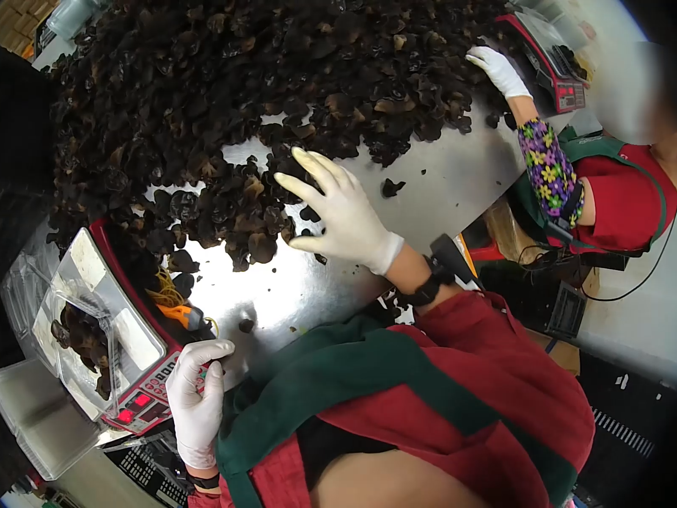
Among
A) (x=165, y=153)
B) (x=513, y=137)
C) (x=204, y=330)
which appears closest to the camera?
(x=165, y=153)

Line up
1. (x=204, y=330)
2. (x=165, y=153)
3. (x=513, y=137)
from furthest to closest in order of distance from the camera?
(x=513, y=137), (x=204, y=330), (x=165, y=153)

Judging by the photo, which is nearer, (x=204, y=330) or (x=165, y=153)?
(x=165, y=153)

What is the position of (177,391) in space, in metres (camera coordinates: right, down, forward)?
(-0.156, 0.141, 0.197)

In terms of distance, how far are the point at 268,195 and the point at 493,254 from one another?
956 millimetres

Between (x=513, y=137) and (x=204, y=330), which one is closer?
(x=204, y=330)

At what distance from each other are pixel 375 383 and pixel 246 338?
0.834 feet

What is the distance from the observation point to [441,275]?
0.318 m

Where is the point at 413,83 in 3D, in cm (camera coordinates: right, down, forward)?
(12.2, -25.5, 32.2)

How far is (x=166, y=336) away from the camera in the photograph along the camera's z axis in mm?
277

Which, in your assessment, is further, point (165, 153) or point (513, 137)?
point (513, 137)

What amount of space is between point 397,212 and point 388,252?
4.28 inches

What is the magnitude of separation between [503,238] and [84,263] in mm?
1094

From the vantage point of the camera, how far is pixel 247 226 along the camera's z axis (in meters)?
0.344

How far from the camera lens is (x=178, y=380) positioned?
200mm

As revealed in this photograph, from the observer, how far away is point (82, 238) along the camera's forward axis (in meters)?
0.227

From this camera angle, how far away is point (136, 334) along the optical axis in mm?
249

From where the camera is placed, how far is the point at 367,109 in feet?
1.154

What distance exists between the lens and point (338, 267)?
0.396 meters

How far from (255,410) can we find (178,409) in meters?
0.085

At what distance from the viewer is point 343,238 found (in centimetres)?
32.3

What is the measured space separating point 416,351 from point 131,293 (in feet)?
1.163

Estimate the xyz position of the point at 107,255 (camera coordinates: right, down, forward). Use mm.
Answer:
(-319, 4, 255)
